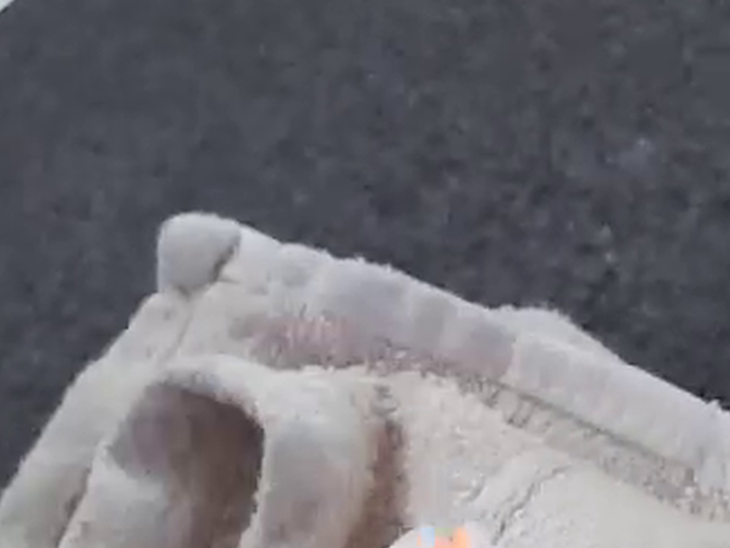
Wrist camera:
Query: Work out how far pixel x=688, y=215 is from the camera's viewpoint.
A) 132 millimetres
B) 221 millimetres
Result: B
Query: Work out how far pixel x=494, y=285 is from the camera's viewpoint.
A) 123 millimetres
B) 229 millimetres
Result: B
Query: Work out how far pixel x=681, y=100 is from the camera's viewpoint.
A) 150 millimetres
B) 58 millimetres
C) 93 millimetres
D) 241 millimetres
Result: D
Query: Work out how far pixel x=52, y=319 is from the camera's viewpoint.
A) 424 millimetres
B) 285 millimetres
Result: B
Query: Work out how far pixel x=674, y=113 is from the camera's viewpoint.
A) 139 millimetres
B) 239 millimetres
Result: B
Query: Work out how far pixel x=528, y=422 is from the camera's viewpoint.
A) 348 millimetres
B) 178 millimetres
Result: B
